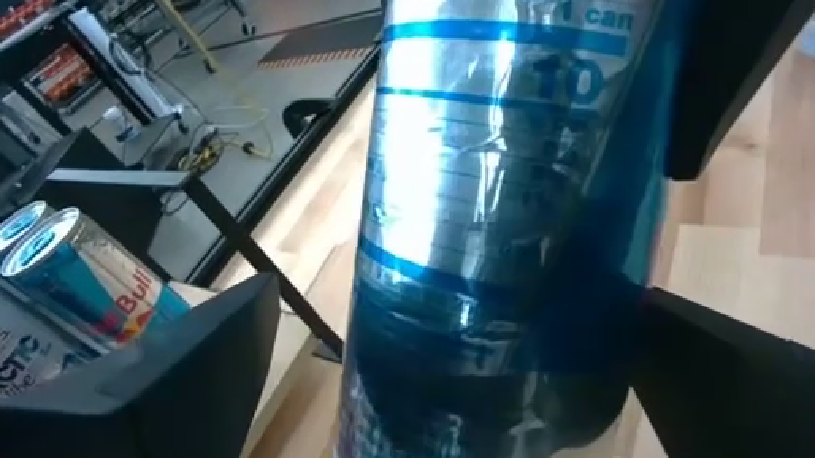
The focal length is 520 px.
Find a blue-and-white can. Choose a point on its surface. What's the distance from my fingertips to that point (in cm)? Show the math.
Where the fingertips would meet: at (445, 297), depth ~ 11.0 cm
Blue-and-white can: at (70, 267), depth ~ 28.8 cm
Forward = object depth - fingertip depth = 28.8 - 11.0 = 17.8 cm
Right of the fingertips ~ -19.5 cm
Down from the fingertips ~ 1.5 cm
Distance = sqrt(forward**2 + right**2 + down**2) = sqrt(17.8**2 + (-19.5)**2 + 1.5**2) = 26.4 cm
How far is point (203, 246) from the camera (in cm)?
225.6
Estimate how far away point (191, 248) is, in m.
2.30
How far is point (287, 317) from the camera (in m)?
0.36
